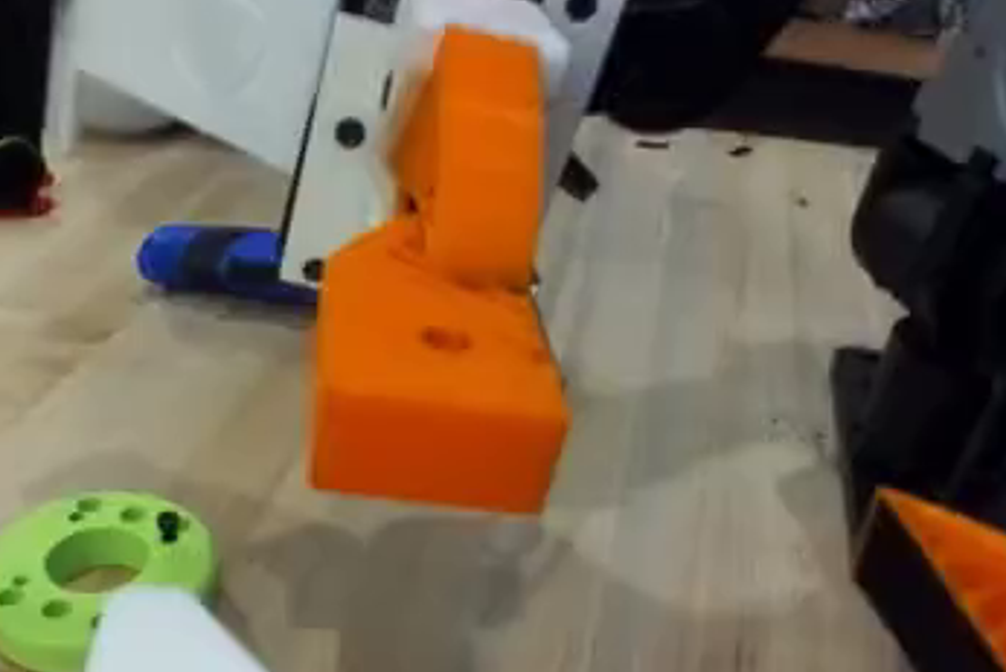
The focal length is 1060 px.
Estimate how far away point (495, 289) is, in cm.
18.7
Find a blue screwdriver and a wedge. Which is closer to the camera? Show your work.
Blue screwdriver: pixel (219, 260), depth ~ 59.9 cm
Wedge: pixel (440, 368), depth ~ 16.1 cm
Depths: 16.1 < 59.9
Closer: wedge
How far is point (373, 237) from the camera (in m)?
0.198
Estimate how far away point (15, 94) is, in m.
0.320
